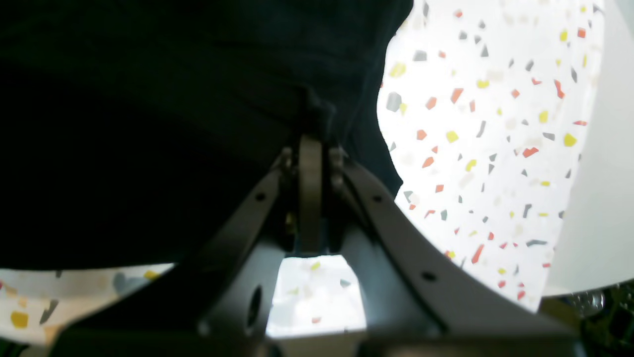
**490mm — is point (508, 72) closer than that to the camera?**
Yes.

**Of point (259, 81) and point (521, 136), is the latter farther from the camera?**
Yes.

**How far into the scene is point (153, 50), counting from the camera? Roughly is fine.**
Roughly 138mm.

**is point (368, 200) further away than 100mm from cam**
No.

